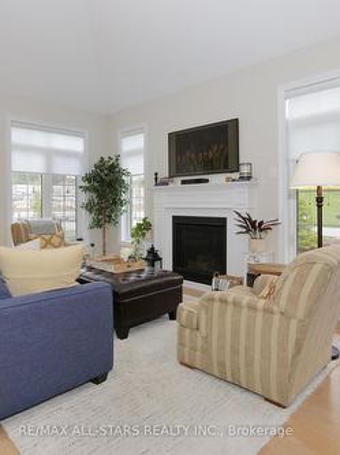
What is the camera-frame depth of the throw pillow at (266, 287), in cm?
227.9
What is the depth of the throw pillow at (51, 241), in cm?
438.7
